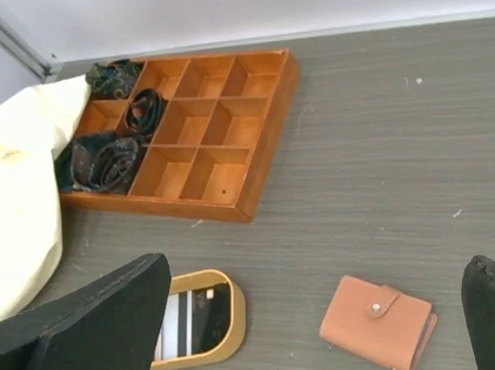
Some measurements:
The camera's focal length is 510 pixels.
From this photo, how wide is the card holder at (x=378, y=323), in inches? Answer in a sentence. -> In reality, the card holder at (x=378, y=323) is 4 inches wide.
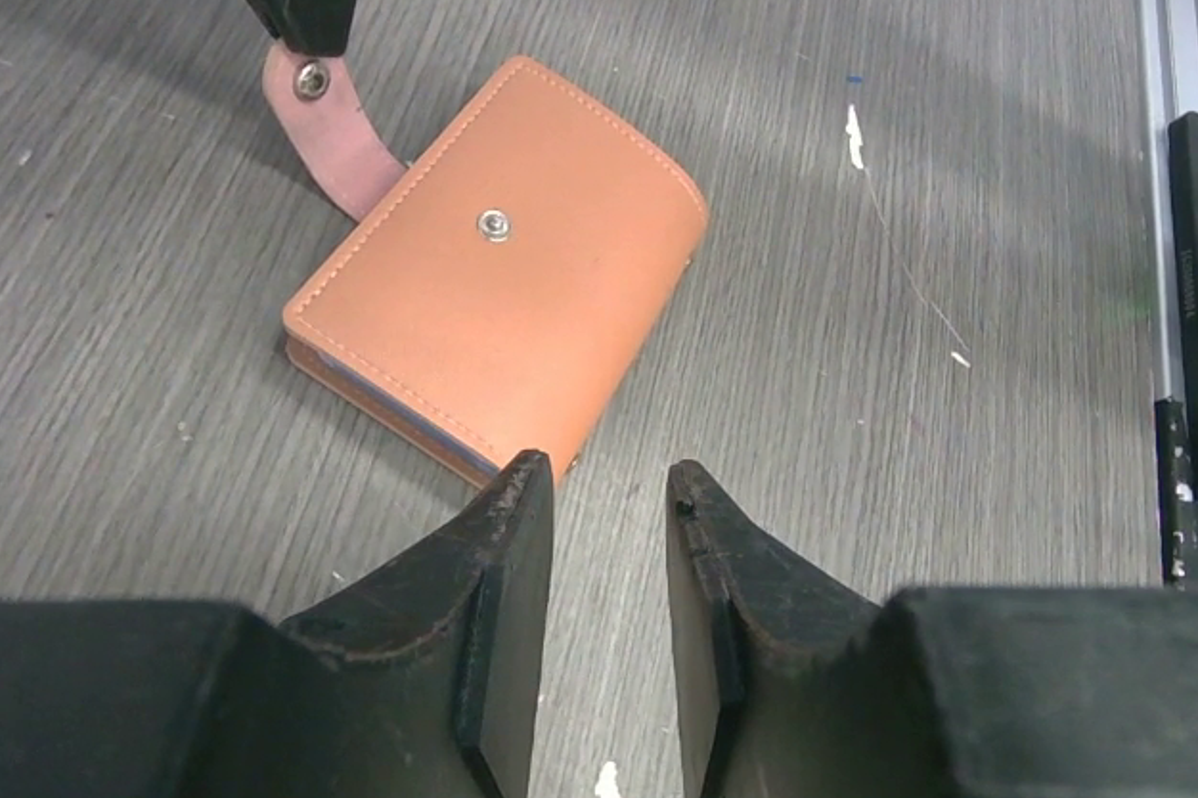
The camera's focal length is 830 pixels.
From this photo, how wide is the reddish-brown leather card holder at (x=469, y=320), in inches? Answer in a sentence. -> In reality, the reddish-brown leather card holder at (x=469, y=320) is 3 inches wide.
